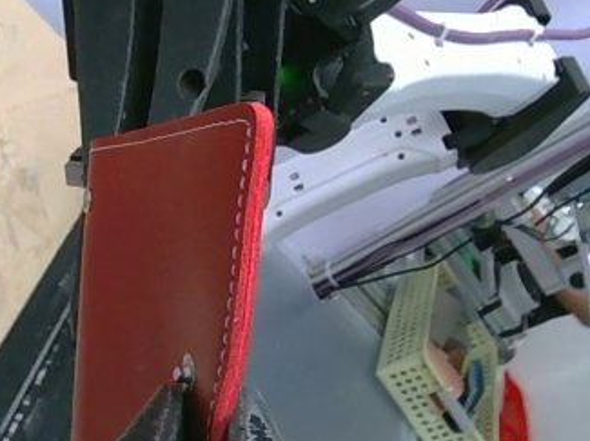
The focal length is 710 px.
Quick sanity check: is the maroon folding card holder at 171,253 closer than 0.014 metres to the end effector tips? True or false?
False.

